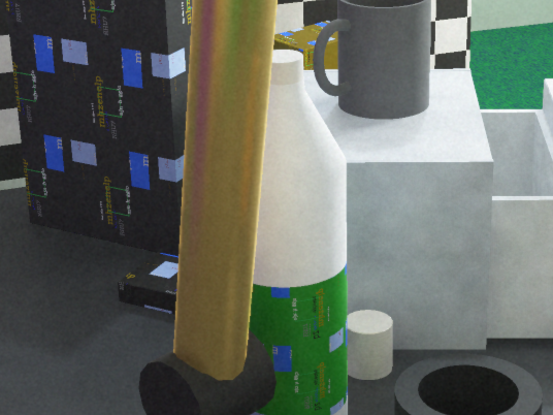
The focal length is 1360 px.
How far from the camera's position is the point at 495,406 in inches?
41.85

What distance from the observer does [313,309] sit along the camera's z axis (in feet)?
3.176

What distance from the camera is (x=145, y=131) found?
131.7 centimetres

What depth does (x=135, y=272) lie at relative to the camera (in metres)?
1.283

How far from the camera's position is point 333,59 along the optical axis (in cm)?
143.5

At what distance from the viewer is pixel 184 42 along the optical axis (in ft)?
4.226

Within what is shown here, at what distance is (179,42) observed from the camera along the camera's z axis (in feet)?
4.200

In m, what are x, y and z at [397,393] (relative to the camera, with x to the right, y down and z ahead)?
(0.092, 0.141, 1.024)

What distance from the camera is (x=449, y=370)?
106.0cm

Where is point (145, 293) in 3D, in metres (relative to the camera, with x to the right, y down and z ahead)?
(-0.120, 0.079, 1.255)

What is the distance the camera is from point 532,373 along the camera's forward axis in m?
1.137

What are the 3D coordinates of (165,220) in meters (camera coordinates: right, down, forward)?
(-0.110, 0.013, 1.346)

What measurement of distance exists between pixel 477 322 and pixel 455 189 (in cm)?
12.7
